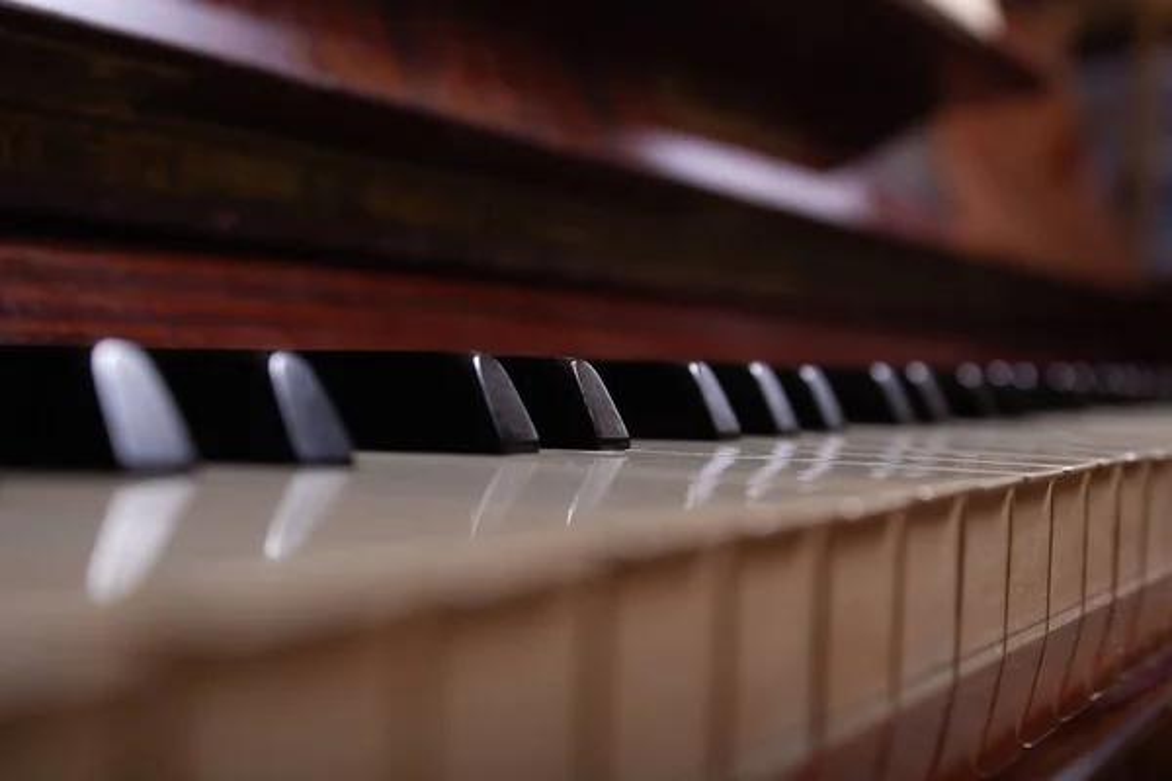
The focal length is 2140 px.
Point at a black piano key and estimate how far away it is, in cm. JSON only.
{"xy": [426, 401], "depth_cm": 25.2}
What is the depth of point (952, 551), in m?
0.217
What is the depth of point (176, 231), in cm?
30.1
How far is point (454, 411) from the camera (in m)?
0.250
